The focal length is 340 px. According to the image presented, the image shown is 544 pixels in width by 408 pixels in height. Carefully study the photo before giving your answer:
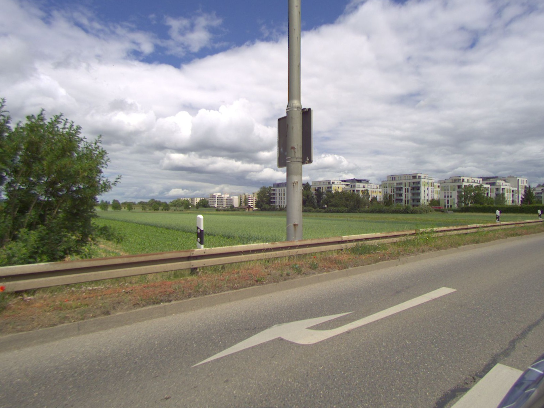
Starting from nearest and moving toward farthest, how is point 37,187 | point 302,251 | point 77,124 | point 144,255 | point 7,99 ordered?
1. point 7,99
2. point 77,124
3. point 37,187
4. point 302,251
5. point 144,255

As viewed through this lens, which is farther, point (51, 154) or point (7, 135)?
point (51, 154)

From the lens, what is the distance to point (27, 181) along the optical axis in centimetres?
498

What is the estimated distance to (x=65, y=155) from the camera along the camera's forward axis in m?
4.45

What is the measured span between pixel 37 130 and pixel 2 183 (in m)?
0.79

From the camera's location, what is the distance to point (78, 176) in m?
4.59

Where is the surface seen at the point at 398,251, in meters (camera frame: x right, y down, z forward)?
(3.24, 1.16, 8.66)

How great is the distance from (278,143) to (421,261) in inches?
183

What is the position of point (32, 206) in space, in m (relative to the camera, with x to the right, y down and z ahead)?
(-3.64, 0.03, 5.09)

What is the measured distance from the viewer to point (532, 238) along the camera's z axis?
14678mm

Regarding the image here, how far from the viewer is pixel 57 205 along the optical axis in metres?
4.84

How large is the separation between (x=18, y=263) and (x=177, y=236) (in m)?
23.9

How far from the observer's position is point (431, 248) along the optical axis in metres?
9.62

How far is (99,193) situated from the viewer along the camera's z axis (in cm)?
492

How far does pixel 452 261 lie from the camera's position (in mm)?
8731

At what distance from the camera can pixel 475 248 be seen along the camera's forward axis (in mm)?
11259

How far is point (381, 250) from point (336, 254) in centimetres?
155

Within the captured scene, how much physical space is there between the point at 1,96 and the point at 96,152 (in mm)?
1300

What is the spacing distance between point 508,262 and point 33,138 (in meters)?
10.1

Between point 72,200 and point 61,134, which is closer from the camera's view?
point 61,134

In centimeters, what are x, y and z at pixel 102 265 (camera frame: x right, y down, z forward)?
(-672, 234, 1335)

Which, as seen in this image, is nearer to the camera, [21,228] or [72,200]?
[21,228]

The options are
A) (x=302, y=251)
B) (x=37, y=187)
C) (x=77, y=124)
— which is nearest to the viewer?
(x=77, y=124)
